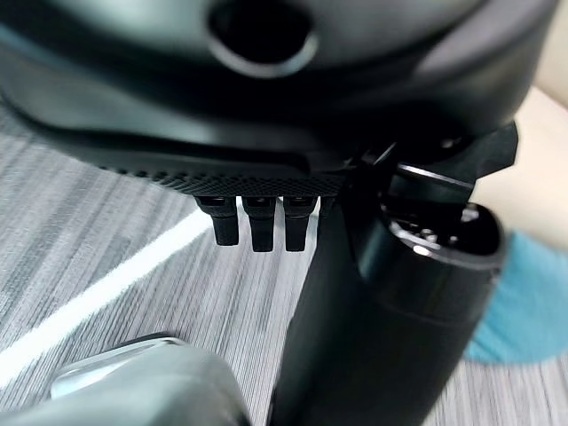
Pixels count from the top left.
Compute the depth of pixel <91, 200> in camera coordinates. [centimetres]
63.6 cm
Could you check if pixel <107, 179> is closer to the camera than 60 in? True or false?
true
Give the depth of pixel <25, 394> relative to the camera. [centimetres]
50.0 cm
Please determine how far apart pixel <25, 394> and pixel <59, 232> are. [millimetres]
325 mm
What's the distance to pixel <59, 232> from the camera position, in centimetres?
60.2 cm
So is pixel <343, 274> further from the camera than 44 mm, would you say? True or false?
true
